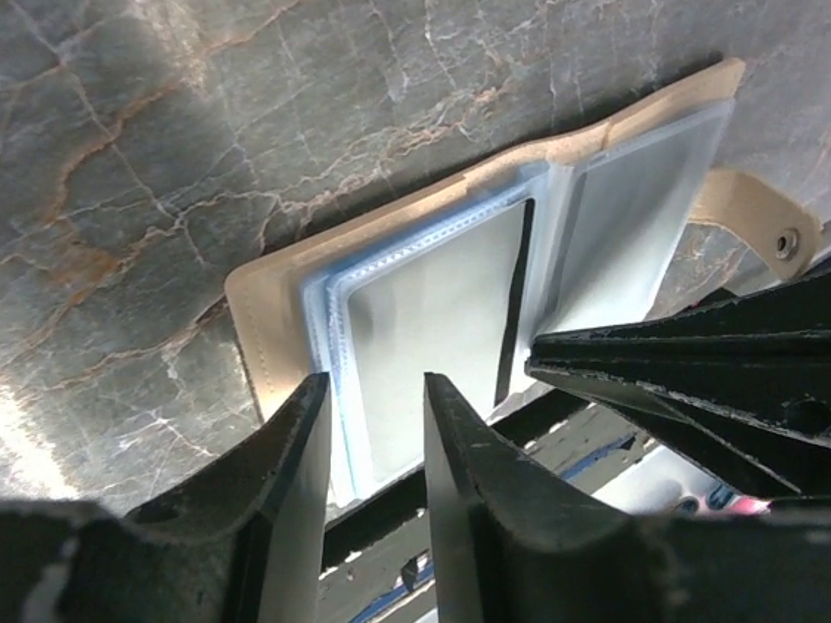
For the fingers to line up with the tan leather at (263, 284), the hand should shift 2.3 cm to the left.
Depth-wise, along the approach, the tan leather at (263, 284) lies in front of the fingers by 0.7 cm.
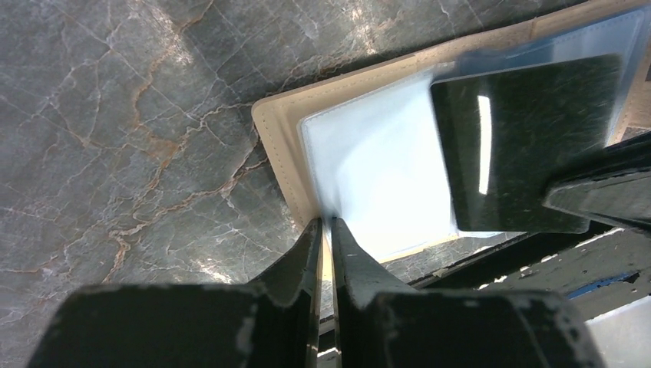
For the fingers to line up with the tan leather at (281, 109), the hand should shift 1.5 cm to the left.
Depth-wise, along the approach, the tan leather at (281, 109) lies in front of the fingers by 1.3 cm.
